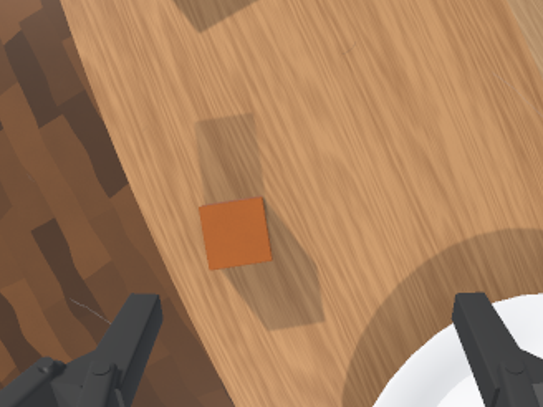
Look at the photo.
Estimate the distance between the camera and the cube seen at x=235, y=232.
(A) 46 cm
(B) 95 cm
(C) 22 cm
(D) 11 cm
C
Find the distance between point x=518, y=179 and the camera.
(A) 25 cm
(B) 39 cm
(C) 16 cm
(D) 61 cm
A
Depth ordering question: point x=497, y=209 in front of point x=527, y=33 relative to the camera?
(A) No
(B) Yes
B
Camera-to-point x=383, y=40 range?
(A) 15 cm
(B) 39 cm
(C) 10 cm
(D) 25 cm
D
Checking: how far is the cube seen at x=235, y=232 from point x=497, y=209?
(A) 13 cm
(B) 27 cm
(C) 56 cm
(D) 6 cm
A
Compute the depth of point x=328, y=196 in camera coordinates.
(A) 25 cm
(B) 117 cm
(C) 11 cm
(D) 54 cm
A
Next, the distance between point x=518, y=179 and point x=176, y=331.
(A) 26 cm
(B) 18 cm
B
